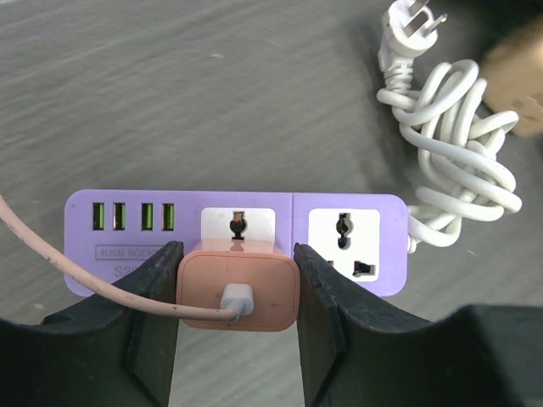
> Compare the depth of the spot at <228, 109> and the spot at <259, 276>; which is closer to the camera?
the spot at <259, 276>
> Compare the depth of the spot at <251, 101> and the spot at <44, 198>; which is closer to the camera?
the spot at <44, 198>
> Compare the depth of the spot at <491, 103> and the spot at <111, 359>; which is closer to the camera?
the spot at <111, 359>
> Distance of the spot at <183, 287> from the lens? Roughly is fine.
about 121 mm
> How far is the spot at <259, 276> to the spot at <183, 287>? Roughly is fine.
about 26 mm
